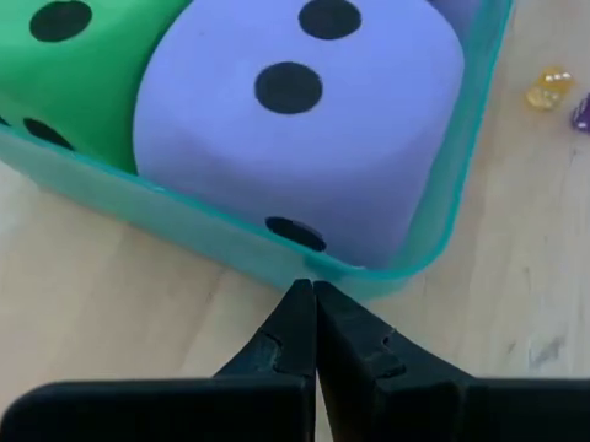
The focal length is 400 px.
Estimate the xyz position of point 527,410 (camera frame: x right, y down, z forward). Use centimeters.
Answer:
(2.1, 1.7, 3.7)

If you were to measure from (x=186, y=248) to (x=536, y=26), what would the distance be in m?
0.221

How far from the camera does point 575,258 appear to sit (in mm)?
164

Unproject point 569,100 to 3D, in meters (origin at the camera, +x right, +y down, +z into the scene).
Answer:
(0.134, -0.059, 0.200)

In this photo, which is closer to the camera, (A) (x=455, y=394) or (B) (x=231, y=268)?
(A) (x=455, y=394)

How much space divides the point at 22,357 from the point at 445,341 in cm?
15.9

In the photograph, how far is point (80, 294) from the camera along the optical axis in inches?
6.11

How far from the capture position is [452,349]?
0.486 feet

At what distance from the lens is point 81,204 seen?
16.9 cm

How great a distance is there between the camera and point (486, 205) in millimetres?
174

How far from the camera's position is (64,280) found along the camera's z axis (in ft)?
0.516

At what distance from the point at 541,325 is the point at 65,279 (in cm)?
18.7

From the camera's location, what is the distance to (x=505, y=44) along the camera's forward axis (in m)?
0.217

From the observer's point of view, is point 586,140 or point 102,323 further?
point 586,140

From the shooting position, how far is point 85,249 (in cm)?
16.3

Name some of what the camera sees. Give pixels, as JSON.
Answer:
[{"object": "green tray", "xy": [187, 221]}]

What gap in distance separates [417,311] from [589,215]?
0.088 meters

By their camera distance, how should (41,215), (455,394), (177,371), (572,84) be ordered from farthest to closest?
(572,84), (41,215), (177,371), (455,394)
